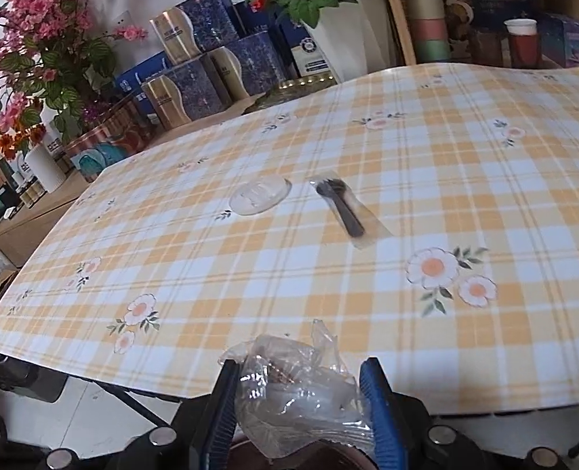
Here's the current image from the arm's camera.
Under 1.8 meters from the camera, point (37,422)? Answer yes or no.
yes
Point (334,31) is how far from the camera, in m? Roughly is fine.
0.57 meters
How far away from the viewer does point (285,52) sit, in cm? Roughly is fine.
84 centimeters
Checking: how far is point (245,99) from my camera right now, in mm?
910 millimeters
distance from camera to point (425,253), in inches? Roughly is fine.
10 inches
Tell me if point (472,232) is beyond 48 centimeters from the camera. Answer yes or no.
no
